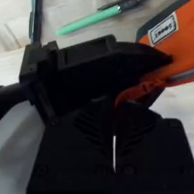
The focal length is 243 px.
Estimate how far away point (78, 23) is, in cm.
32.6
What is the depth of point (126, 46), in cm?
19.9
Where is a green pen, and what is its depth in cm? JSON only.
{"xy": [93, 16], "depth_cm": 30.9}
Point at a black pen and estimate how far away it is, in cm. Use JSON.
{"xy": [36, 4], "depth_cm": 33.7}
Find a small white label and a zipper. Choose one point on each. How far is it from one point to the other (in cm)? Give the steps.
Small white label: pixel (163, 30), depth ~ 23.9 cm
Zipper: pixel (133, 91), depth ~ 20.6 cm
Offset across the image ~ 6.8 cm
Depth offset = 23.9 - 20.6 = 3.3 cm
Distance = sqrt(offset across the image**2 + depth offset**2) = sqrt(6.8**2 + 3.3**2) = 7.6 cm
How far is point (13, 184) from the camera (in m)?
0.150
